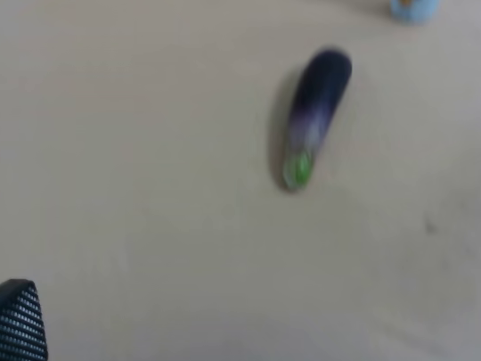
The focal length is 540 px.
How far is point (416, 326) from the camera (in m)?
0.374
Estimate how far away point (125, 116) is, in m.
0.470
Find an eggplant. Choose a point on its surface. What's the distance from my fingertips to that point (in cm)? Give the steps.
Where the fingertips would meet: pixel (266, 311), depth ~ 12.0 cm
Eggplant: pixel (324, 78), depth ~ 45.3 cm
Ahead = object depth - fingertip depth = 45.3 - 12.0 = 33.3 cm
Right of the fingertips ~ 5.9 cm
Down from the fingertips ~ -11.6 cm
Total distance = sqrt(ahead**2 + right**2 + down**2) = sqrt(33.3**2 + 5.9**2 + (-11.6)**2) = 35.8 cm
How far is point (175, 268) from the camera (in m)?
0.392
